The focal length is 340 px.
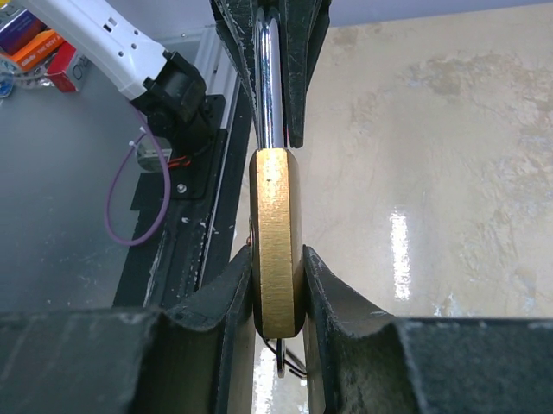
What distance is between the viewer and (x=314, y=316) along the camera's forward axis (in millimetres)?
91

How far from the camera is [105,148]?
1.885 ft

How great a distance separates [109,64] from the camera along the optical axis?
0.379 m

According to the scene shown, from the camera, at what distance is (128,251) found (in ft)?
1.565

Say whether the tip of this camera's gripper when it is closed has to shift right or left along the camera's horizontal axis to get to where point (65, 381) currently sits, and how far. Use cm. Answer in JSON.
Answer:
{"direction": "left", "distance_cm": 1.8}

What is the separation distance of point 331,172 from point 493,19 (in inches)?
15.20

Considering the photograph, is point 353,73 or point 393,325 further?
point 353,73

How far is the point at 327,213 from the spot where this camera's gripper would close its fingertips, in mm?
309

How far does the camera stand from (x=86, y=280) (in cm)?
46.8

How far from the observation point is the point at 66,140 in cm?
60.3

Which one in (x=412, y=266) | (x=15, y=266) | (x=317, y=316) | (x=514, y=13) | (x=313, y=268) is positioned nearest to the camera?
(x=317, y=316)

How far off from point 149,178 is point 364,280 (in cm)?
35.3

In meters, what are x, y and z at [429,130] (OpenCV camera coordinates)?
(0.206, -0.116, 0.478)

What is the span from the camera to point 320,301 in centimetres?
8.7

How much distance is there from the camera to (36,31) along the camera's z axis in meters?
0.624

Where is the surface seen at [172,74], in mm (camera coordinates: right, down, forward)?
(-136, -169, 415)

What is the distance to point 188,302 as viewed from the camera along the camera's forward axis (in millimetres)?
85

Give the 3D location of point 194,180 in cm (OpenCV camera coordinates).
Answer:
(-13.1, -4.7, 50.3)

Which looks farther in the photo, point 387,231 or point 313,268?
point 387,231

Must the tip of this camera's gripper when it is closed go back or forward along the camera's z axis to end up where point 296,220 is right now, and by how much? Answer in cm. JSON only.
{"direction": "back", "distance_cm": 4.6}

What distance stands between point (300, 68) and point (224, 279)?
0.084 m

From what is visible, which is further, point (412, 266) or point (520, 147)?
point (520, 147)

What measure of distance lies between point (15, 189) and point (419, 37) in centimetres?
72.9

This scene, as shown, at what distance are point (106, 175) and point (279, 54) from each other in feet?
1.687

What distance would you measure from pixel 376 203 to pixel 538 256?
19.0 cm

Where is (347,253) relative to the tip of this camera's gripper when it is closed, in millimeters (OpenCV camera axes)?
(81, 33, 274)

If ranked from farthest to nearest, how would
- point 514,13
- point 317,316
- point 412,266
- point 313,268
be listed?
point 514,13
point 412,266
point 313,268
point 317,316
